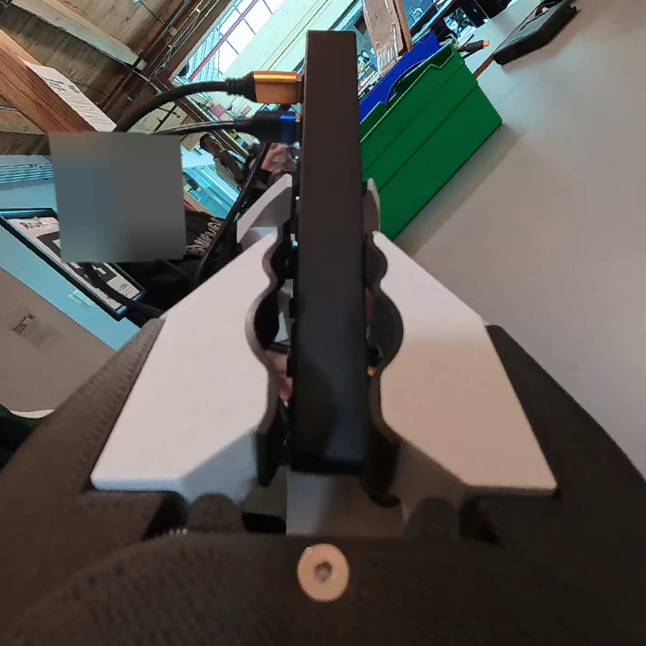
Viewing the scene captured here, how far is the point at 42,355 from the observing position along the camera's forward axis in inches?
161.20

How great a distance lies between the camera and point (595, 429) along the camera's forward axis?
73 mm

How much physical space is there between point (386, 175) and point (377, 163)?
0.054 feet

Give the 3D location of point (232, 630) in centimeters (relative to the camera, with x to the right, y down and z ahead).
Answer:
(-0.9, 3.1, 5.0)

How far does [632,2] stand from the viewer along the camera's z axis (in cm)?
38.7

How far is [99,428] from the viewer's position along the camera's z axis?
2.89 inches

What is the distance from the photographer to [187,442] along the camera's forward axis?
71 mm

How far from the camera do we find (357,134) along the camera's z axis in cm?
14.6

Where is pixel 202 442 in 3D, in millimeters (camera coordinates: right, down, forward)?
(-19, 18, 71)

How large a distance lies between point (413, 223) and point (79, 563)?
1.487ft

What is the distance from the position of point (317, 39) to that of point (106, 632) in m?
0.183

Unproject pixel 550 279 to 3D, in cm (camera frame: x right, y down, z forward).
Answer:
(12.2, -2.6, 23.1)

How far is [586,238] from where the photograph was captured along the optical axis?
0.749 feet

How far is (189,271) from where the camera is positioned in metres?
1.061

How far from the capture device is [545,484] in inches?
2.61
